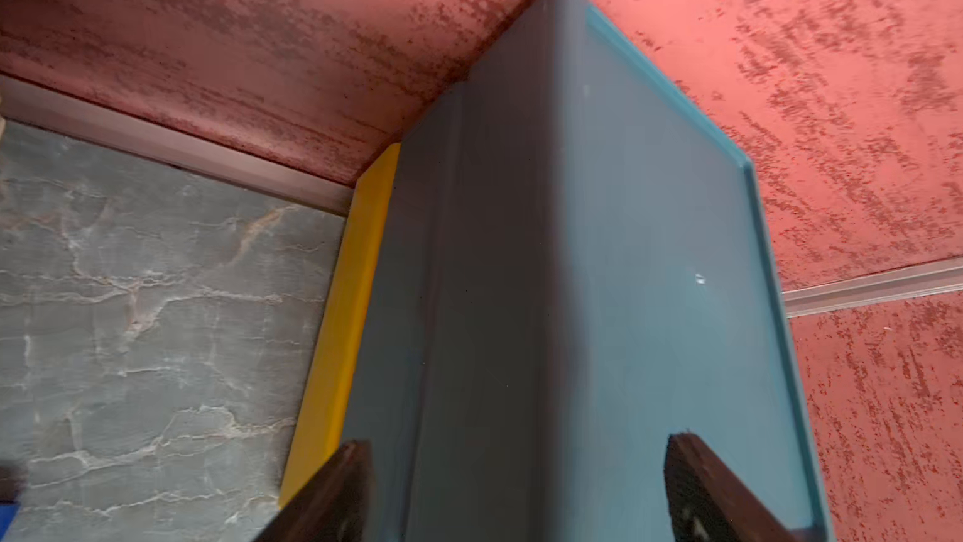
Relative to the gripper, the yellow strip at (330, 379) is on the left.
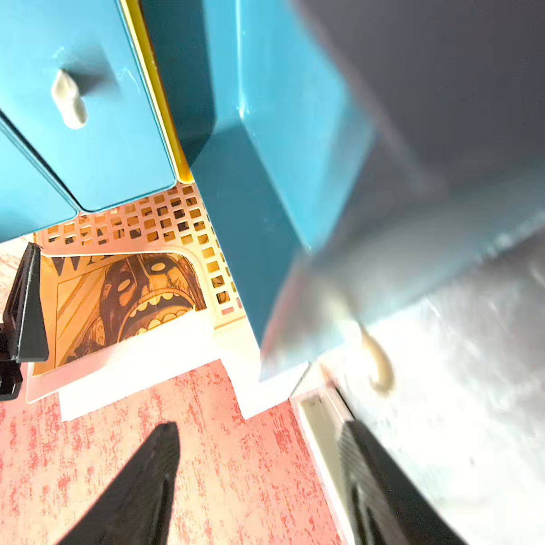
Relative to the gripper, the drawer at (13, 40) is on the left.
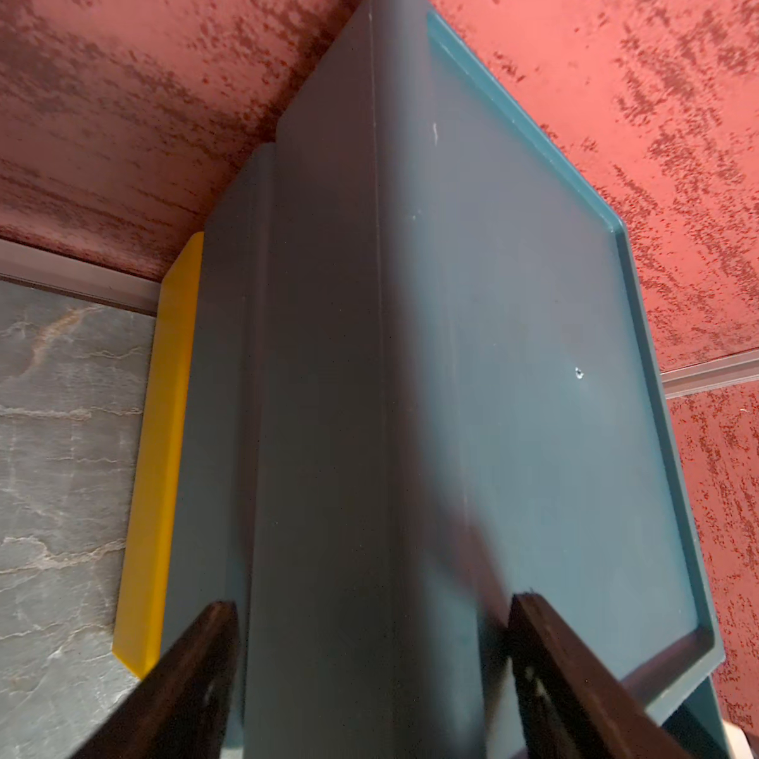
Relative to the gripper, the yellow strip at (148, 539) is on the left.
